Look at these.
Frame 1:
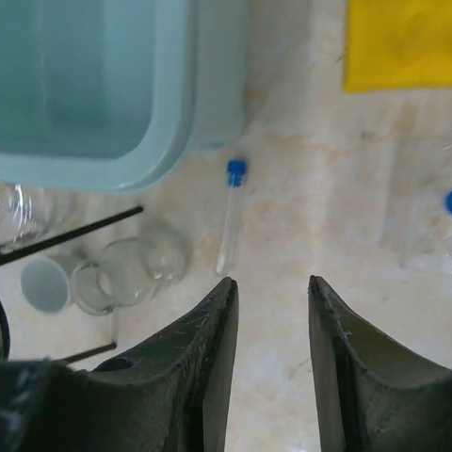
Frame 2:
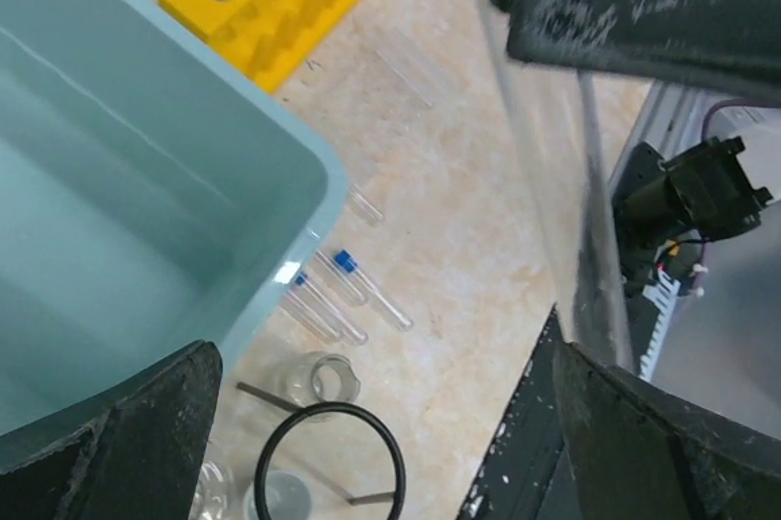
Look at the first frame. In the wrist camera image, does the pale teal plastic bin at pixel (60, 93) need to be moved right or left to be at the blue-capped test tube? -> right
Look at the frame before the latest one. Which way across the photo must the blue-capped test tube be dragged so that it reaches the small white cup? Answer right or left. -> left
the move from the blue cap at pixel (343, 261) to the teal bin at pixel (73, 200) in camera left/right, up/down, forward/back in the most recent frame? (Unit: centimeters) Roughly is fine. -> left by 18, up by 4, back by 7
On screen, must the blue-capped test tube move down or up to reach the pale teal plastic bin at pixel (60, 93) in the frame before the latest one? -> up
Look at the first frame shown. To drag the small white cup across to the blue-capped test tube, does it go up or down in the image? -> up
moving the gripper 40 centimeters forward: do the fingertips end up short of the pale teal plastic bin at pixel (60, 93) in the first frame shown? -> no
